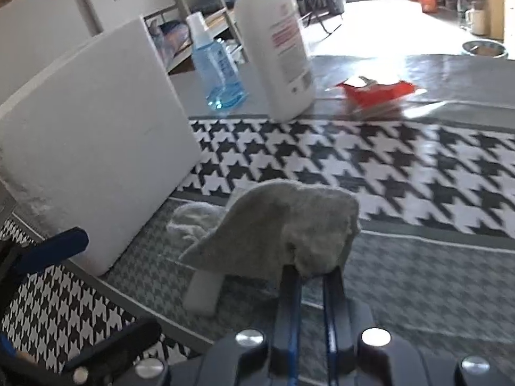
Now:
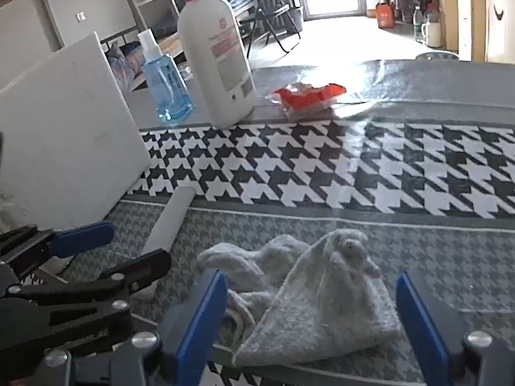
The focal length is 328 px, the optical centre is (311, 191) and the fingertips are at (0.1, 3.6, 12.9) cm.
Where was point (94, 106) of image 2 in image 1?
[143, 97]
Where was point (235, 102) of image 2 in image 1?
[296, 95]
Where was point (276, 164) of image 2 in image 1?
[345, 167]
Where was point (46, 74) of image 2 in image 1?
[89, 61]
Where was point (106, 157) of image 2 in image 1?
[156, 152]
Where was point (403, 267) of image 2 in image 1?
[482, 295]
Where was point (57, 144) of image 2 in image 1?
[102, 140]
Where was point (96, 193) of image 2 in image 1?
[146, 191]
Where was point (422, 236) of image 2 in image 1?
[501, 262]
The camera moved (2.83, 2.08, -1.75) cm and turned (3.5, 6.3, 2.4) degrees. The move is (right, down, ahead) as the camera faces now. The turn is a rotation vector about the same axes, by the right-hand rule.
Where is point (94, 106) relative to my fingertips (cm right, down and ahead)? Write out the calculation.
Same point in image 1: (143, 97)
Lens distortion: too large to triangulate
Depth: about 25.0 cm
Right of the camera: about -20.3 cm
Down from the camera: about -8.0 cm
Offset = (right, down, depth) - fingertips = (-20.3, -8.0, 25.0) - (0.1, 3.6, 12.9) = (-20.4, -11.6, 12.1) cm
Is that point where the fingertips would close? no
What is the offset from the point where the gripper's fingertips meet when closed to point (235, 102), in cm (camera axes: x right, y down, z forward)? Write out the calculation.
Same point in image 1: (296, 95)
Lens distortion: too large to triangulate
Depth: about 34.4 cm
Right of the camera: about -8.3 cm
Down from the camera: about -9.7 cm
Offset = (right, down, depth) - fingertips = (-8.3, -9.7, 34.4) - (0.1, 3.6, 12.9) = (-8.4, -13.3, 21.5) cm
Is that point where the fingertips would close? no
